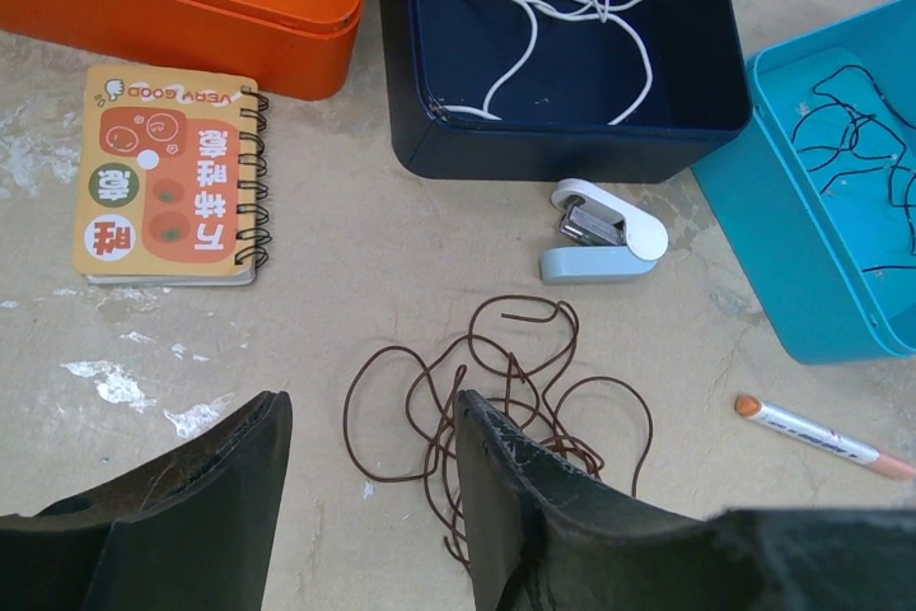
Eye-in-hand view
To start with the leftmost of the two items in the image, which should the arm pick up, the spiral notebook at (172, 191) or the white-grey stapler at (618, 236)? the spiral notebook
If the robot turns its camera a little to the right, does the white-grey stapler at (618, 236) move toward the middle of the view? yes
